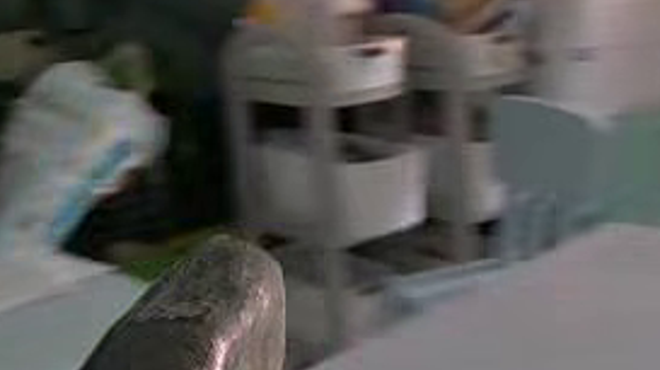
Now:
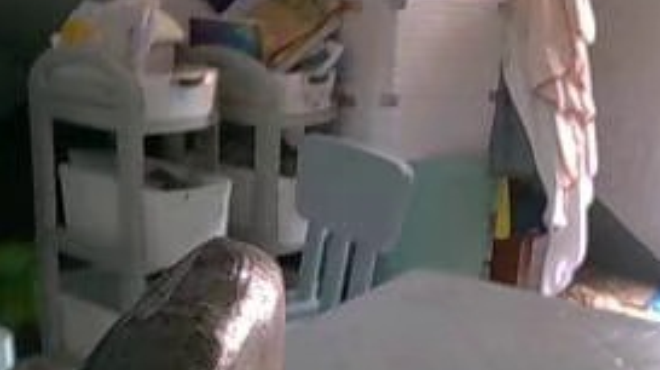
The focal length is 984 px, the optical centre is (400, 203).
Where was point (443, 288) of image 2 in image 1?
[637, 244]
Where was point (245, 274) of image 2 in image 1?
on the gripper
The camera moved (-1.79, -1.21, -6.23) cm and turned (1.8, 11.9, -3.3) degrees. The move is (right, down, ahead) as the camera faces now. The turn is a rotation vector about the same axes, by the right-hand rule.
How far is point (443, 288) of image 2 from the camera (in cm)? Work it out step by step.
Same point in image 1: (637, 244)
Lens distortion: small
With the camera's turn undone = (637, 244) rotated by (-1.8, -11.9, 3.3) degrees = (425, 281)
Shift in x = 425 - 443 = -18 px
Pixels from centre = 425 - 400 = 25 px
Depth = (focal length * move right - pixels from centre * move ahead) / shift = (984 * (-1.79) - 25 * (-6.23)) / (-18) = (-1761.36 - (-155.75)) / (-18) = -1605.61 / (-18) = 89.2 cm
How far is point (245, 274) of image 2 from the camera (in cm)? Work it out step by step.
Same point in image 1: it moves with the camera, so can't triangulate
Depth by eye: about 9.2 cm
